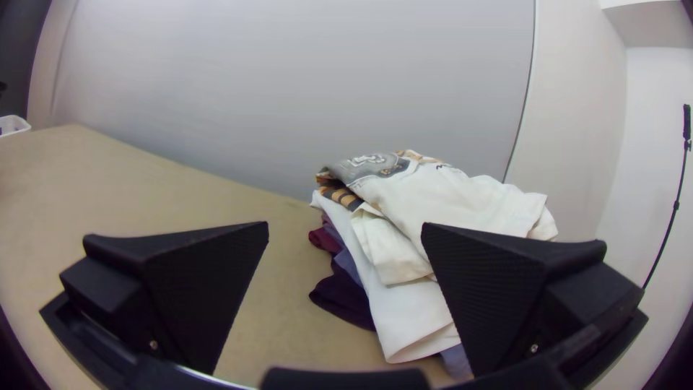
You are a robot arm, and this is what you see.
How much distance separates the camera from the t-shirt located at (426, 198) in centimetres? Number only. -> 26.3
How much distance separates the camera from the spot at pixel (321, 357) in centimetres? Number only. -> 18.0
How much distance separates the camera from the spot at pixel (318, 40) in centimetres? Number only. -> 54.7
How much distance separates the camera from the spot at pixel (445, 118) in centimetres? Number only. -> 61.8
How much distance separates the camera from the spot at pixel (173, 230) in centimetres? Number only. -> 28.3
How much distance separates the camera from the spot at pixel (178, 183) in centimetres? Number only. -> 42.6
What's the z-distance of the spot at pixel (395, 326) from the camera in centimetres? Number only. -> 19.3
